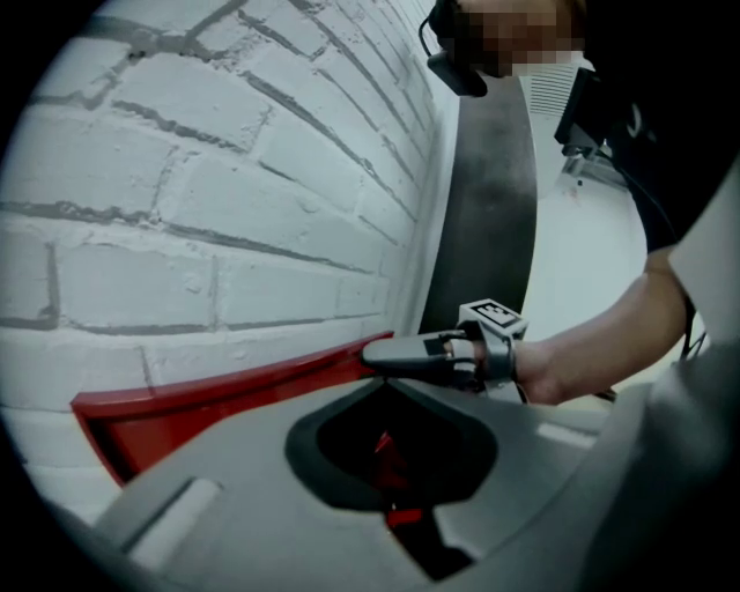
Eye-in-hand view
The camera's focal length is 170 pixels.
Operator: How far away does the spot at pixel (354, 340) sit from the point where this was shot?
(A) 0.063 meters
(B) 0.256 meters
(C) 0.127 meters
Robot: (B) 0.256 meters
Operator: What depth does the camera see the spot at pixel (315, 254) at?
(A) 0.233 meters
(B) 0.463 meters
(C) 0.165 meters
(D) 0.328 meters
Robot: (C) 0.165 meters
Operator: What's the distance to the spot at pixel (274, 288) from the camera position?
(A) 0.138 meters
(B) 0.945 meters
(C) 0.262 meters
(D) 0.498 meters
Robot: (A) 0.138 meters
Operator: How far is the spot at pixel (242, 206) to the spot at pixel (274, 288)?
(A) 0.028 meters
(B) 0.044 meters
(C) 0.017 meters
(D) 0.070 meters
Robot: (D) 0.070 meters
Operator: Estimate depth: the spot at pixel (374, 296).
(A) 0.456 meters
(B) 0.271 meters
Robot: (B) 0.271 meters
